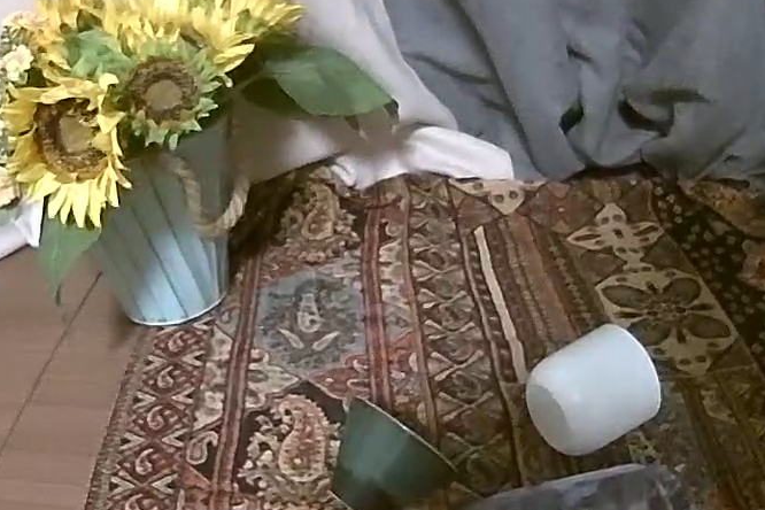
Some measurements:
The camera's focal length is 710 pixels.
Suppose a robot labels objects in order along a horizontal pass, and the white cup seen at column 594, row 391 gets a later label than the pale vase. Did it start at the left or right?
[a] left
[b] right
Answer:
a
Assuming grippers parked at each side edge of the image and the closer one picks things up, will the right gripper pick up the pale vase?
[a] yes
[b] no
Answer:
b
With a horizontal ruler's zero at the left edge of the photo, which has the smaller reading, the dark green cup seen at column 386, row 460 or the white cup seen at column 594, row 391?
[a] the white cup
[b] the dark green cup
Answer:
b
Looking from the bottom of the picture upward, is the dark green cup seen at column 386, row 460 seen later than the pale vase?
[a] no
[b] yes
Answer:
a
